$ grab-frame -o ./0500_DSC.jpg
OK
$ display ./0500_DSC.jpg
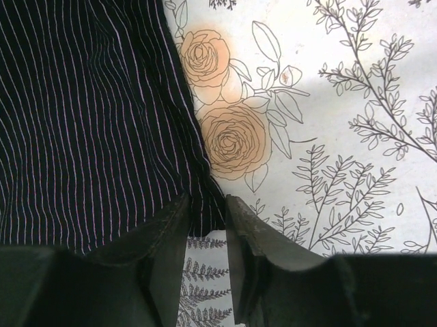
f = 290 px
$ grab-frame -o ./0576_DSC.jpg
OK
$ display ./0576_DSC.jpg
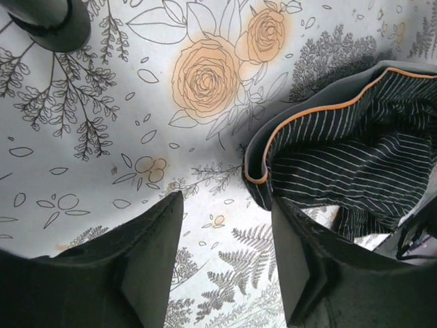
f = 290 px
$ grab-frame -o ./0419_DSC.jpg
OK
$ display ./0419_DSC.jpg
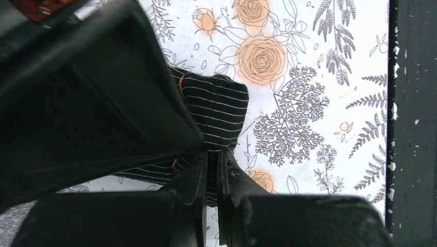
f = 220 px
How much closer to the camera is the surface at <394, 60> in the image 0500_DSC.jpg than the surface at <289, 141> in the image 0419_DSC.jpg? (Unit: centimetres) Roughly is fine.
7 centimeters
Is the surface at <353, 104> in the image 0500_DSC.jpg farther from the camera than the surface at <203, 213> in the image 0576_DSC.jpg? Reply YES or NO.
NO
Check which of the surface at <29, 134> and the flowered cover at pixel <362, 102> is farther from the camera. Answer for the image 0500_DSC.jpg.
the surface at <29, 134>
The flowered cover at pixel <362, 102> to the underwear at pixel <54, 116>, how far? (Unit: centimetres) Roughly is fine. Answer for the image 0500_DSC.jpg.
16 centimeters
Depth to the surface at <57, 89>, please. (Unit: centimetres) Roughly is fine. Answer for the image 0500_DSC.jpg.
16 centimeters
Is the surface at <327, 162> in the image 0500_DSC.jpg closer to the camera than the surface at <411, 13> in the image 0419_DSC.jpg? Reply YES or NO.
YES
